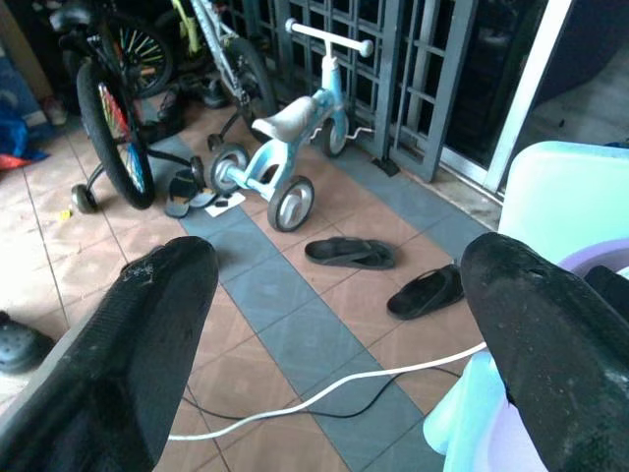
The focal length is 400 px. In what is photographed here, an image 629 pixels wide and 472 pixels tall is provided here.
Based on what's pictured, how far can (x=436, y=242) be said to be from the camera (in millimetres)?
1105

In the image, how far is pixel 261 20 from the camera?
1.524 m

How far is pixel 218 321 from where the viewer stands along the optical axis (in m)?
1.000

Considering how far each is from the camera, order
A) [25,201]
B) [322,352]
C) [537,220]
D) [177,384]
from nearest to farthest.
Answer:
[177,384] → [537,220] → [322,352] → [25,201]

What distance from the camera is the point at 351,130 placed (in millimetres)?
1374

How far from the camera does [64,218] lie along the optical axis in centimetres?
125.6

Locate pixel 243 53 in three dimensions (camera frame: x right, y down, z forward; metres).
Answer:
(-0.221, -0.552, 1.247)

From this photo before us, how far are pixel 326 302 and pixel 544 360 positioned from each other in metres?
0.949

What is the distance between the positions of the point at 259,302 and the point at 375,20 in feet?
2.787

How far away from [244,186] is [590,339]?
117.5 centimetres

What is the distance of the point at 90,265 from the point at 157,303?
121.9 cm

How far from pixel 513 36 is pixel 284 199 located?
28.28 inches

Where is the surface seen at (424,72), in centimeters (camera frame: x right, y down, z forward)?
(30.3, -44.0, 110.6)

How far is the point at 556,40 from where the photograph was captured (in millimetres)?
942

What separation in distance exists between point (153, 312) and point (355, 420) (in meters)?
0.842

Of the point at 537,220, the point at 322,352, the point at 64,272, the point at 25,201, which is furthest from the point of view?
the point at 25,201

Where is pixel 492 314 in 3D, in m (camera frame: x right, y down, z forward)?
(0.039, 0.018, 0.087)

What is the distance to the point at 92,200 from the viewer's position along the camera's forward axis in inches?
48.68

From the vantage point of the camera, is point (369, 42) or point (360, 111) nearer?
point (369, 42)

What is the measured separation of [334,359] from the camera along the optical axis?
0.905 metres

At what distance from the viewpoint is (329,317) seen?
0.978m

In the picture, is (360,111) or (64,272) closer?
(64,272)
